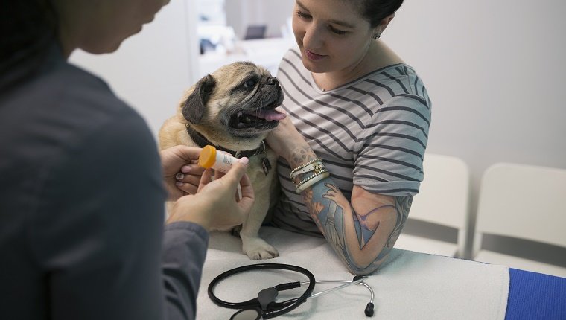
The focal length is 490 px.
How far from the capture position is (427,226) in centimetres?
254

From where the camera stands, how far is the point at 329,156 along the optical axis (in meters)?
1.20

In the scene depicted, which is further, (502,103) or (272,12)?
(272,12)

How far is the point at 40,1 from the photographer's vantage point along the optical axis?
438mm

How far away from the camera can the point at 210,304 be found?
97cm

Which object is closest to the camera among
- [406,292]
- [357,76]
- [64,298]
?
[64,298]

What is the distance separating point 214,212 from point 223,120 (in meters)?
0.67

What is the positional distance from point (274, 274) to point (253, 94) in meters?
0.53

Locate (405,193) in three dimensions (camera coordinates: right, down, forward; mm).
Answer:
(274, 74, 1085)

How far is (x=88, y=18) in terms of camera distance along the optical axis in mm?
486

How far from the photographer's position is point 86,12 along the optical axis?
0.48m

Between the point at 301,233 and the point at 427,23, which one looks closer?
the point at 301,233

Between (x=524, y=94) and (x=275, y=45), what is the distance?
247 centimetres

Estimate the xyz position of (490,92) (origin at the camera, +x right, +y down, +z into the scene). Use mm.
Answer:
(972, -316, 2273)

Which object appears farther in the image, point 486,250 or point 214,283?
point 486,250

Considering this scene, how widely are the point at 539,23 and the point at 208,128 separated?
1.64m

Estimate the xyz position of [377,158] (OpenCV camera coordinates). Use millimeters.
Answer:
(211, -4, 1089)

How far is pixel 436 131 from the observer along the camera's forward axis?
2432mm

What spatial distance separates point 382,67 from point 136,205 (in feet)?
2.91

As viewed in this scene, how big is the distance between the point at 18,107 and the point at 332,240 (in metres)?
0.83

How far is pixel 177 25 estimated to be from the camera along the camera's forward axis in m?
2.67

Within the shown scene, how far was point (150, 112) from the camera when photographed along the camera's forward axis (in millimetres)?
2594

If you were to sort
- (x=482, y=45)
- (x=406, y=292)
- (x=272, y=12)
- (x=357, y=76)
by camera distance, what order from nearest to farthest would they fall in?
(x=406, y=292), (x=357, y=76), (x=482, y=45), (x=272, y=12)
